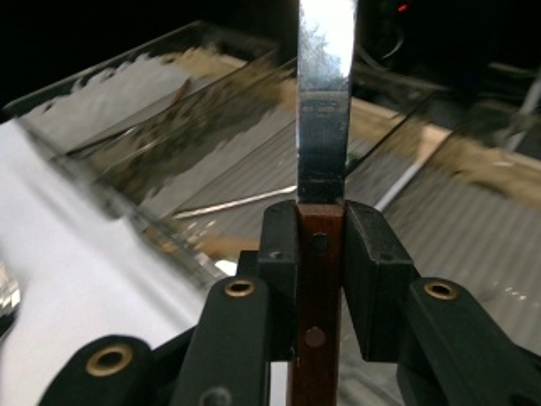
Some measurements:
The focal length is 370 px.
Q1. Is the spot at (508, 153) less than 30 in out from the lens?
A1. yes

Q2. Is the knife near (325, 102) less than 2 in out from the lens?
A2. no

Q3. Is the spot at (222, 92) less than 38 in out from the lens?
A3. yes

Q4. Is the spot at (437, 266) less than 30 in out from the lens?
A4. yes

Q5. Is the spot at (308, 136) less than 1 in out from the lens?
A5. no

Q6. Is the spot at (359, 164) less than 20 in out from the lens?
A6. yes

